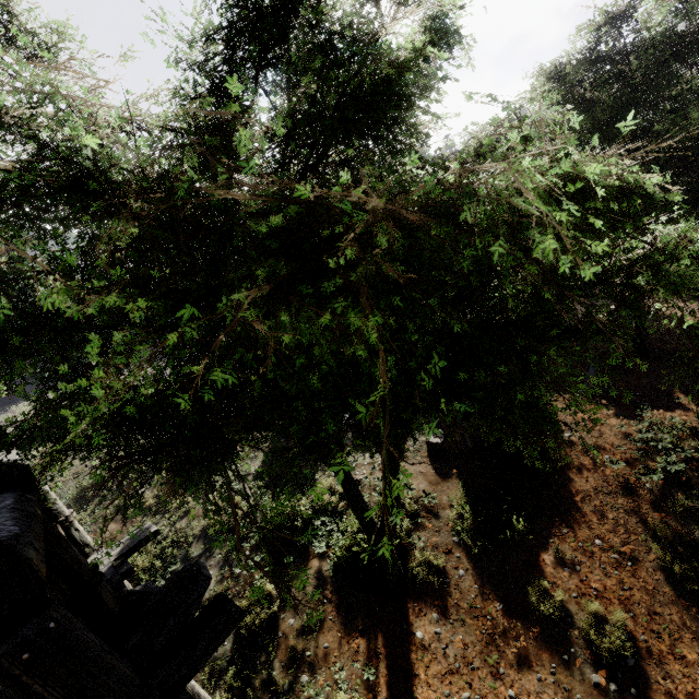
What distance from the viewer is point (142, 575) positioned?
26.3 feet

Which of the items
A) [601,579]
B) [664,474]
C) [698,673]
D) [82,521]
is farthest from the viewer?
[82,521]

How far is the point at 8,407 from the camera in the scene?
83.8ft

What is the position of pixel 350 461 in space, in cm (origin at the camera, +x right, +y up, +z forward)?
(1, -296, 925)

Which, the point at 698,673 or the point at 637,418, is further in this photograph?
the point at 637,418

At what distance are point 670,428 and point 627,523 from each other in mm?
2608

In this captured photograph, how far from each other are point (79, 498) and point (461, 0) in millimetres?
15787

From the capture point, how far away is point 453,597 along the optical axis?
6.23 m

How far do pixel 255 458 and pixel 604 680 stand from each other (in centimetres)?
910

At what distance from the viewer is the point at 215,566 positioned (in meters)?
7.86

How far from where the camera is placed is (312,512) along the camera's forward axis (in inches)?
324

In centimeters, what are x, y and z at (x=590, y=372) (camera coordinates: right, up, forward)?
(698, -68, 1013)

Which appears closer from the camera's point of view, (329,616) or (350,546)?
(329,616)

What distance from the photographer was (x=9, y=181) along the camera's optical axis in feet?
7.38

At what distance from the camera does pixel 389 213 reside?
1671 millimetres

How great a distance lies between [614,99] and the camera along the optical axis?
279 inches

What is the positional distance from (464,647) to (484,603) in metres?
0.75

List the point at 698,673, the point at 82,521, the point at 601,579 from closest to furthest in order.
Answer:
the point at 698,673, the point at 601,579, the point at 82,521

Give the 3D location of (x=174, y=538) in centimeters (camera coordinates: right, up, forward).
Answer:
(-436, -471, 869)

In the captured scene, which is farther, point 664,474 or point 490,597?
point 664,474

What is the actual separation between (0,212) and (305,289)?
2.99m

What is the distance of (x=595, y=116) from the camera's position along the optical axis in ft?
24.5

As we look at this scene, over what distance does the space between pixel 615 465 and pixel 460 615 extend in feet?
14.7
